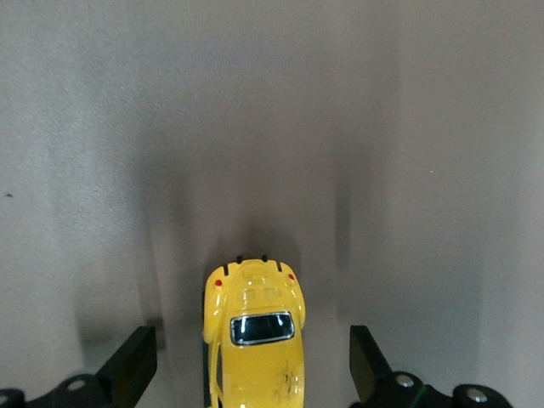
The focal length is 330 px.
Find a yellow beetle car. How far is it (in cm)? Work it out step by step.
Location: (253, 301)
Opposite edges: (203, 332), (300, 332)
Span in pixels = 300 - 203 = 97 px
True span: about 4.0 cm
Distance = focal length * true span / span in pixels = 330 * 4.0 / 97 = 13.6 cm
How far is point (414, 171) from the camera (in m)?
0.17
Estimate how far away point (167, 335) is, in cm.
15.1
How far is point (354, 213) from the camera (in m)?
0.17
